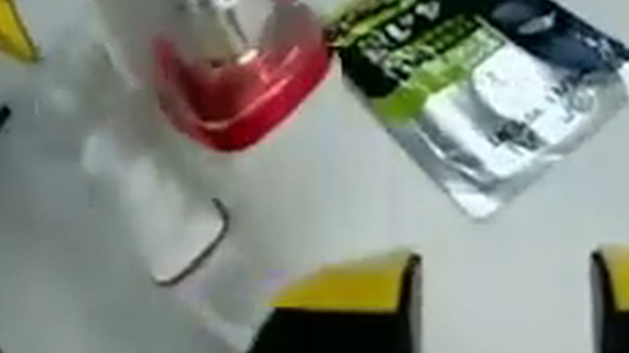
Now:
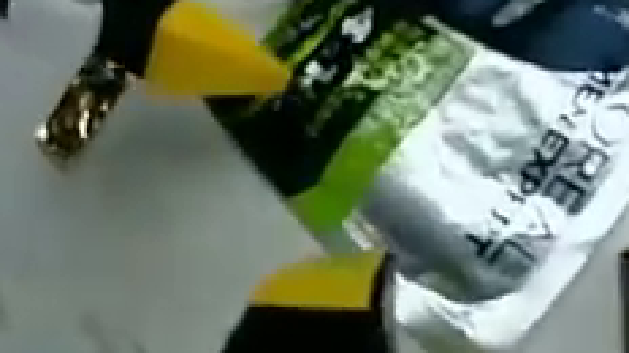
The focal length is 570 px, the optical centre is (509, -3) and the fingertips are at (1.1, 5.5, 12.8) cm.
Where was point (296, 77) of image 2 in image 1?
[376, 32]
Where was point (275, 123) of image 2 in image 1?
[359, 55]
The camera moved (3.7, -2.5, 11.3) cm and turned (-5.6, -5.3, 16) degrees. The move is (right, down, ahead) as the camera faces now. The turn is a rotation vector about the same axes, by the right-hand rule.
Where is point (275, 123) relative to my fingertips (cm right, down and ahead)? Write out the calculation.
Match in image 1: (359, 55)
Lens distortion: too large to triangulate
Depth ≈ 18.2 cm
Right of the camera ≈ -8.1 cm
Down from the camera ≈ 4.4 cm
Offset = (right, down, depth) - fingertips = (-8.1, 4.4, 18.2) - (1.1, 5.5, 12.8) = (-9.2, -1.1, 5.4) cm
Between the fingers? no
